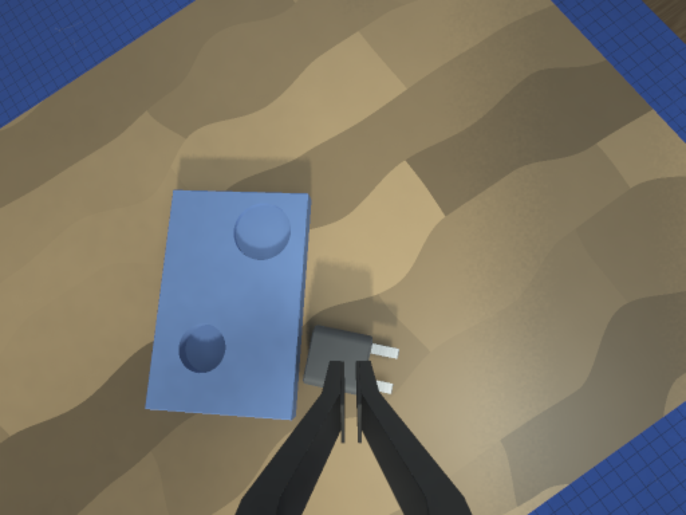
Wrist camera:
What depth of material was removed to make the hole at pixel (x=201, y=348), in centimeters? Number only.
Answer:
1
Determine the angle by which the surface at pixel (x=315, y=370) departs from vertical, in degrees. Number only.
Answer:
89
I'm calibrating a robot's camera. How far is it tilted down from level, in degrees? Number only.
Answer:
78
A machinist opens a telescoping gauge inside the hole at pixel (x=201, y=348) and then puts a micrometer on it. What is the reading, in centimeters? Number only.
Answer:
3
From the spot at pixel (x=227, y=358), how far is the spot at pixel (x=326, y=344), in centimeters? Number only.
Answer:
7
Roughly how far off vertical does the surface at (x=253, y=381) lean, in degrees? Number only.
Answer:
90
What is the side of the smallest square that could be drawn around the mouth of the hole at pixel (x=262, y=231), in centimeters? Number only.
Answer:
4
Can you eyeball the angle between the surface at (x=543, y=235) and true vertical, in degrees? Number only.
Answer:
90
